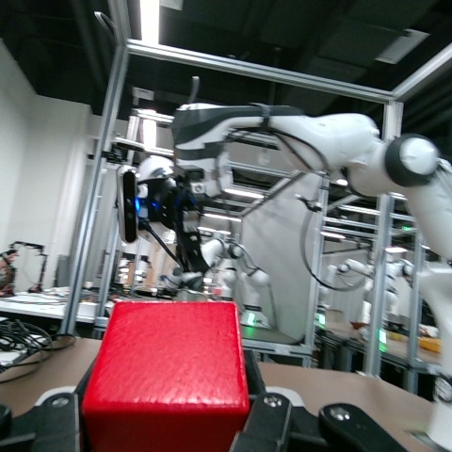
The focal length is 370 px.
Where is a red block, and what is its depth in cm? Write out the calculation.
Pixel: (168, 390)
Edge pixels: (91, 376), (245, 376)
Size in the image = 245 - 91 = 154 px
True size ~ 5.2 cm
Depth = focal length * true size / size in the image = 370 * 5.2 / 154 = 12.5 cm
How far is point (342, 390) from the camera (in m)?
1.157
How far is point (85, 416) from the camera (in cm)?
11.3
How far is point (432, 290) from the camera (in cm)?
84.6
